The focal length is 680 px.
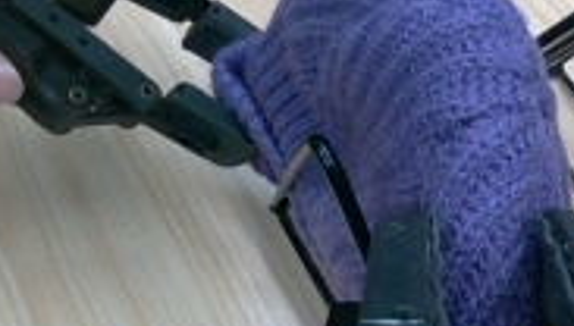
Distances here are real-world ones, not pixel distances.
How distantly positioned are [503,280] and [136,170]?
0.876 feet

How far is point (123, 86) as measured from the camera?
229 millimetres

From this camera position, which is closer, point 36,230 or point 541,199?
point 541,199

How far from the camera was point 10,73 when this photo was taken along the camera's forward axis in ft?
0.71

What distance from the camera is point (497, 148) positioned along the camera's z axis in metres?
0.10

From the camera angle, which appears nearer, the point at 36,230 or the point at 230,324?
the point at 230,324

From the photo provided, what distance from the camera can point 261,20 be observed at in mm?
378

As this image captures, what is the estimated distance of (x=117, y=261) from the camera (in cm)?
31.6

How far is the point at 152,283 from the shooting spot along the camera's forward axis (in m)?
0.31

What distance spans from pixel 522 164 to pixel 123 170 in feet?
0.86

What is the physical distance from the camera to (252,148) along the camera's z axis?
0.25 meters

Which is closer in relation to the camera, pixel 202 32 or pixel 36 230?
pixel 202 32

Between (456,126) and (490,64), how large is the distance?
0.01m

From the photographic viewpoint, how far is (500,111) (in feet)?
0.36

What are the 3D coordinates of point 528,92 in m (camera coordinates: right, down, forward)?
(0.042, -0.013, 0.116)

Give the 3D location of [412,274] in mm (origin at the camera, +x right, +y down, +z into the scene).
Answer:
(15, 14, 82)

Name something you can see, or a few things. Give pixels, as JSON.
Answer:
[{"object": "beanie", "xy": [425, 67]}]

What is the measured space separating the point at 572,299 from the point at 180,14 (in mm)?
215
